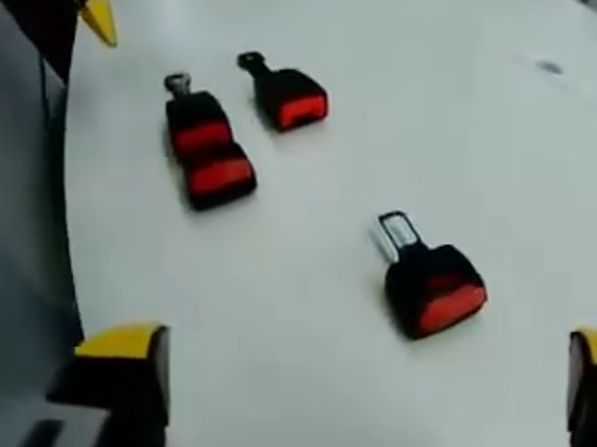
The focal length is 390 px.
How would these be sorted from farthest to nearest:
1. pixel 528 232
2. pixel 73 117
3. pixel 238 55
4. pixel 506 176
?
pixel 238 55 > pixel 73 117 > pixel 506 176 > pixel 528 232

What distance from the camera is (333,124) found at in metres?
0.344

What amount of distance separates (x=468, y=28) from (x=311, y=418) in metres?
0.597

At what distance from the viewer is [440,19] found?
1.768 feet

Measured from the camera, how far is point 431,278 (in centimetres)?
20.9

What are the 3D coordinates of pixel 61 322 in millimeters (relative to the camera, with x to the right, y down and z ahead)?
(-166, 74, 227)

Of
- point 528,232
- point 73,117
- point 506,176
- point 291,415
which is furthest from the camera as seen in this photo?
point 73,117

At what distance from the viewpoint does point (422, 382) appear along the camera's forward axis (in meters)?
0.198

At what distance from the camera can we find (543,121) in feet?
1.170

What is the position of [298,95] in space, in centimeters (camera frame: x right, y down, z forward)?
(-0.1, -11.1, 32.4)

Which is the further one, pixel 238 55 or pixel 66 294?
pixel 238 55

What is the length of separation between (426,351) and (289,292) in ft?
0.294

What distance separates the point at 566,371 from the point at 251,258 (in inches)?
8.66

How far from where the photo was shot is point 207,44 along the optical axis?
45.8 centimetres

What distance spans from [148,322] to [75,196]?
0.140 m

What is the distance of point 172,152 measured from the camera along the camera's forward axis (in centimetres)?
32.1

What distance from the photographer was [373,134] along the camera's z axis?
1.106ft

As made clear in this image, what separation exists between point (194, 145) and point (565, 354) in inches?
11.97

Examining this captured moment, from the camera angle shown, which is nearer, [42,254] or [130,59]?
[42,254]

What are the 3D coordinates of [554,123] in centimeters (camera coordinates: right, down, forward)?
(28.6, -10.6, 35.5)

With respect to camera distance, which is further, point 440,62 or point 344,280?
point 440,62

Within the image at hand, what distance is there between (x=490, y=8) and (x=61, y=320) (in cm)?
82.2

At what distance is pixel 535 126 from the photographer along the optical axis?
349 mm
